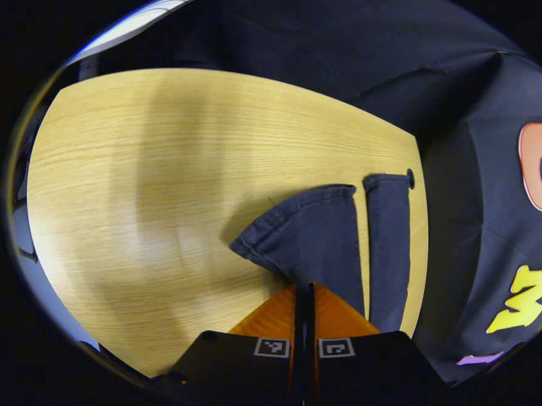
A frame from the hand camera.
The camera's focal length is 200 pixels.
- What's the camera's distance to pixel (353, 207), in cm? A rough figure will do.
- Approximately 24 cm
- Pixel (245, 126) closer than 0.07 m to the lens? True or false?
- False
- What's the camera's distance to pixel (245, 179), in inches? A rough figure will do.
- Approximately 7 in
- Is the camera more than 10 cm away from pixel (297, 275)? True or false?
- True
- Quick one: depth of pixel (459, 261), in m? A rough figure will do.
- Approximately 0.37 m
